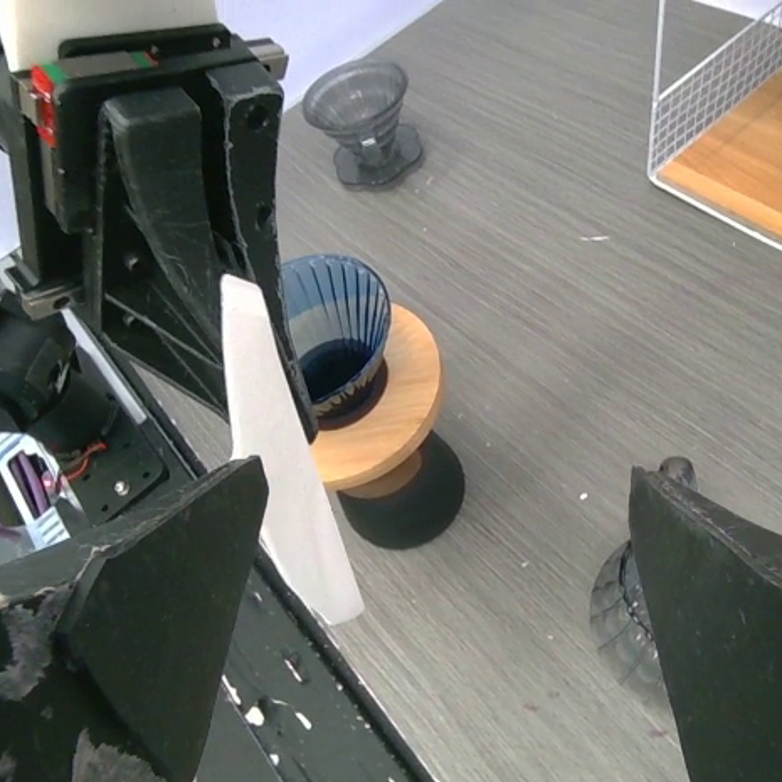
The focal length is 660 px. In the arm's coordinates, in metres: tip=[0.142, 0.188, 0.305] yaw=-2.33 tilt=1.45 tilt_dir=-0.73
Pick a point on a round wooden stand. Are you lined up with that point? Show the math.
Round wooden stand: pixel (402, 512)
Going straight down, the gripper lands at: (562, 692)
Error right in the image ~ -0.090 m
Error up in the image ~ 0.104 m
Image right, in the arm's axes = (cos(yaw), sin(yaw)) = (cos(-2.33), sin(-2.33)) = (-0.688, -0.725)
Image up, in the arm's axes = (-sin(yaw), cos(yaw)) = (0.725, -0.688)
Move = error right * image right + error up * image up = -0.090 * (-0.688, -0.725) + 0.104 * (0.725, -0.688) = (0.137, -0.006) m
New position = tip + move = (0.142, 0.188) + (0.137, -0.006) = (0.279, 0.182) m
Distance to move = sqrt(0.137**2 + (-0.006)**2) = 0.137 m
Lined up (within 0.02 m)? 0.137 >= 0.02, so no
